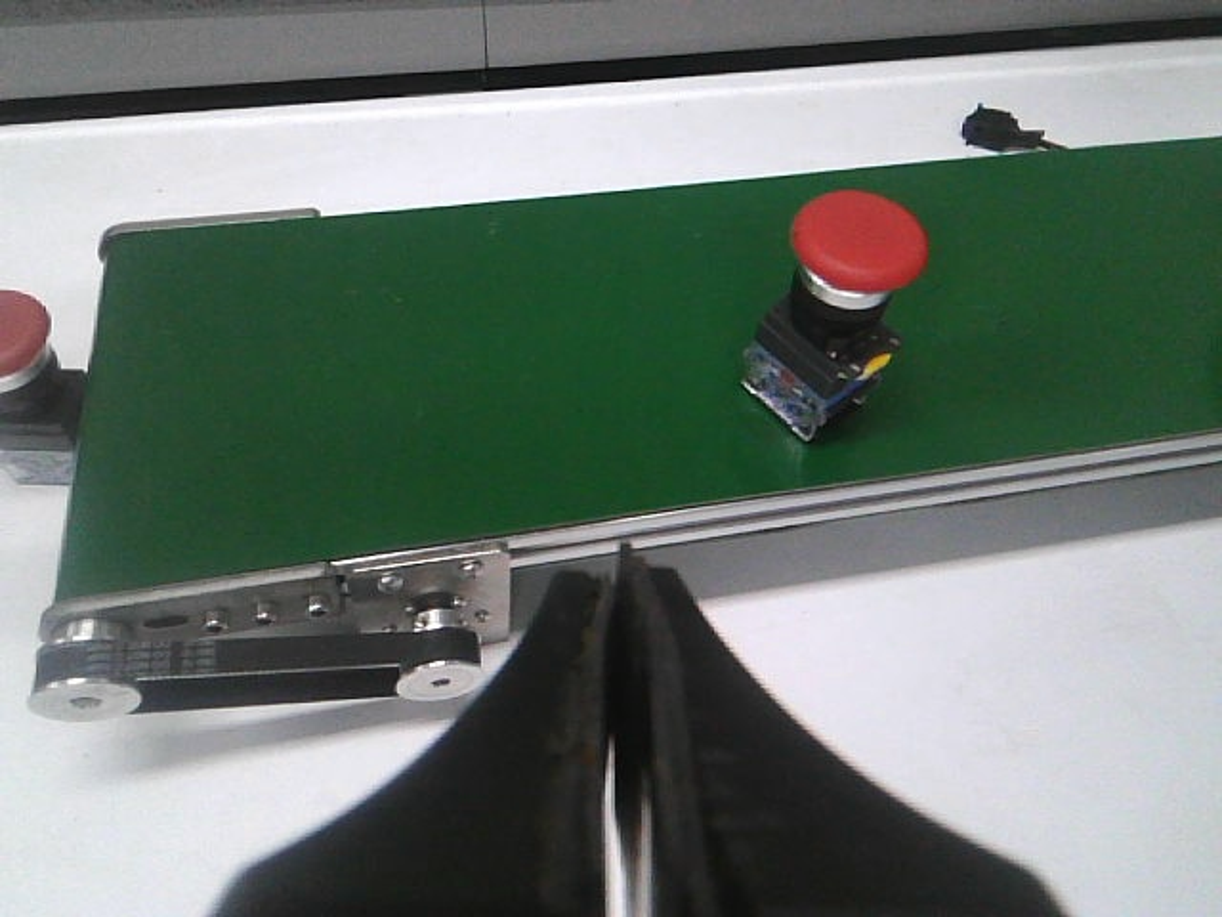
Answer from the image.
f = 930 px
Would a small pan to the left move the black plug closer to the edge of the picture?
yes
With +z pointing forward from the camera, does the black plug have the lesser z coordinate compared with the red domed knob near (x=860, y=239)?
no
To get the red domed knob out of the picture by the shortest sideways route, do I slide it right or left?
right
